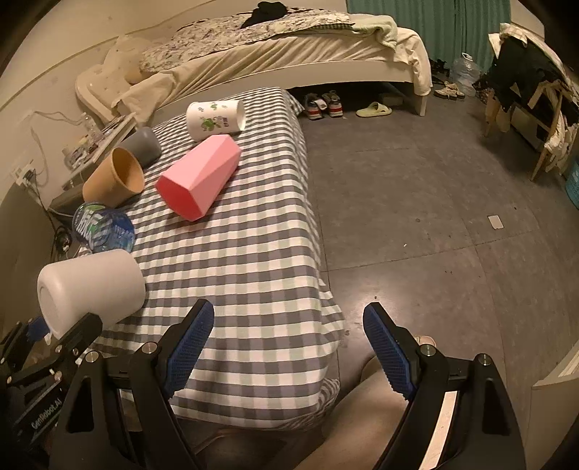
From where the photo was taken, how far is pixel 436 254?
66.8 centimetres

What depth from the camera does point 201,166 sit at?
0.662 feet

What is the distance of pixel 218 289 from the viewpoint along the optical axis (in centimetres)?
18.6

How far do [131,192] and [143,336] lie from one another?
212 millimetres

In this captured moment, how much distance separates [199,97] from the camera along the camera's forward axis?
0.997m

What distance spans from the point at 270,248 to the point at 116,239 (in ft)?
0.611

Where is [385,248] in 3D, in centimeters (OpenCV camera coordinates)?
(33.5, 1.9, 72.2)

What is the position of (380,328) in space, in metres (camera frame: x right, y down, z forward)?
(0.041, 0.038, 0.089)

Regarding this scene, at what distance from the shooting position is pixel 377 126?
3.618 feet

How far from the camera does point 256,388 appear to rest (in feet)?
0.452

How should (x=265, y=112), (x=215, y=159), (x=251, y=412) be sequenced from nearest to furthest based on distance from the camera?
1. (x=251, y=412)
2. (x=215, y=159)
3. (x=265, y=112)

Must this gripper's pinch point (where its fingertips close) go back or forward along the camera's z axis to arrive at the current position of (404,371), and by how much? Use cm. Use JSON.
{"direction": "back", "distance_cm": 6.5}

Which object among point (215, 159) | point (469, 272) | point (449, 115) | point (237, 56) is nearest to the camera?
point (215, 159)

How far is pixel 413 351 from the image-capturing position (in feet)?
0.228

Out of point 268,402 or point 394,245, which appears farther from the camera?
point 394,245

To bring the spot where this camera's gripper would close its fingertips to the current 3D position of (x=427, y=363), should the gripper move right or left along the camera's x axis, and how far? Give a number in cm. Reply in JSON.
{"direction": "right", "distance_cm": 5.0}

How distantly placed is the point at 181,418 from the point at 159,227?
0.217 metres

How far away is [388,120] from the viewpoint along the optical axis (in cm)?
112.4

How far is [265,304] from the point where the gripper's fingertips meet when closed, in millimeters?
48

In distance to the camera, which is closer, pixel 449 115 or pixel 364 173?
pixel 364 173

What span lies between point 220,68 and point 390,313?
1.371m

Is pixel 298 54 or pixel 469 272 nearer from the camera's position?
pixel 469 272

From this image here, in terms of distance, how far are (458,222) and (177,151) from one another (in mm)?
961

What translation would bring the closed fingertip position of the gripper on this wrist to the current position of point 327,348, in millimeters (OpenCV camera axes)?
(28, 44, 26)

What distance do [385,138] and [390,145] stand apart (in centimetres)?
6.3

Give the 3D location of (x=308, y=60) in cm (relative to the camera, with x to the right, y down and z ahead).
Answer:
(10.3, -97.4, 89.1)

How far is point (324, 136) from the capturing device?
110.8 cm
